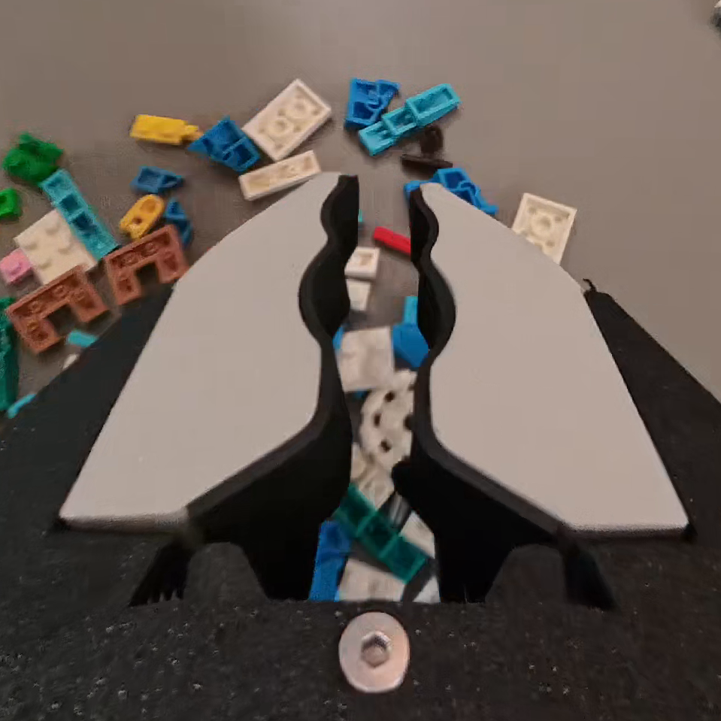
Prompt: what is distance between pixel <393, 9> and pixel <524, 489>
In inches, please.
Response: About 7 inches, straight-line.

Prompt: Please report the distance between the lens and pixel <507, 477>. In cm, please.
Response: It's roughly 7 centimeters from the lens.

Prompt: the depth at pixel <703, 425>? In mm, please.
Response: Around 75 millimeters.

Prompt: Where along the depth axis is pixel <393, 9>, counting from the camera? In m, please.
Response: Around 0.18 meters.

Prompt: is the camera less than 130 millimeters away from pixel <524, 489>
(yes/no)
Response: yes

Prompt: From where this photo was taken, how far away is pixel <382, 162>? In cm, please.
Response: Roughly 18 centimeters from the viewpoint.

